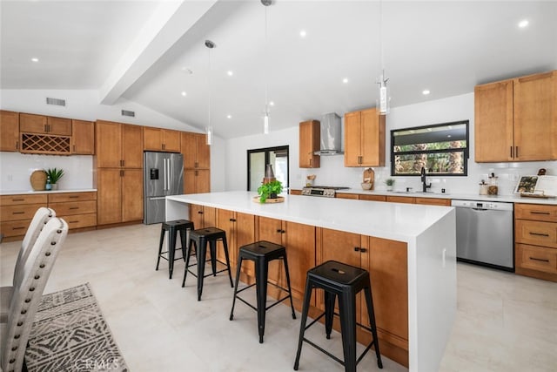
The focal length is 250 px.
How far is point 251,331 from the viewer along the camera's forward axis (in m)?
1.93

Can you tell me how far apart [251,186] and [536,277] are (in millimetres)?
6194

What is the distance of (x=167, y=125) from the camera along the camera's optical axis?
699 cm

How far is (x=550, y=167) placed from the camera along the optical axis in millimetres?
3152

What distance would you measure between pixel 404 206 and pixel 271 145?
16.2 ft

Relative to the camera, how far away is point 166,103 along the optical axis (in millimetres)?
6117

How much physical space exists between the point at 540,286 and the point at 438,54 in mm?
2878

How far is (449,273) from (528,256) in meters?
1.89

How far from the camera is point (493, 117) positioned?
10.8ft

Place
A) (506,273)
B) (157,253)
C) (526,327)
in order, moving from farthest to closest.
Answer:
1. (157,253)
2. (506,273)
3. (526,327)

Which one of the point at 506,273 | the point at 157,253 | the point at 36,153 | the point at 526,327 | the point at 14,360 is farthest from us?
the point at 36,153

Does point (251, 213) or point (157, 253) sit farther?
point (157, 253)

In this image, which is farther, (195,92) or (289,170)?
(289,170)

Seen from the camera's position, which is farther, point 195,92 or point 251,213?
point 195,92

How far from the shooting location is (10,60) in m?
3.64

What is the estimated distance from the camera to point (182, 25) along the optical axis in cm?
275

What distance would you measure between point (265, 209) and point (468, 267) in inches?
115

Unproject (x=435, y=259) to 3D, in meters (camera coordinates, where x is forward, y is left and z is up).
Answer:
(1.51, -0.96, -0.45)

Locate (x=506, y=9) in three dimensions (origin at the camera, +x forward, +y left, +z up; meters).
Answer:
(2.36, -2.18, 1.69)

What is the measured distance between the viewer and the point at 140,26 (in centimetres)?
317

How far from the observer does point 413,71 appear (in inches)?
135

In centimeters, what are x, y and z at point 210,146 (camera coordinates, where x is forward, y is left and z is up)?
(764, 212, 121)

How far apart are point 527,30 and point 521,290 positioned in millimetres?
2705
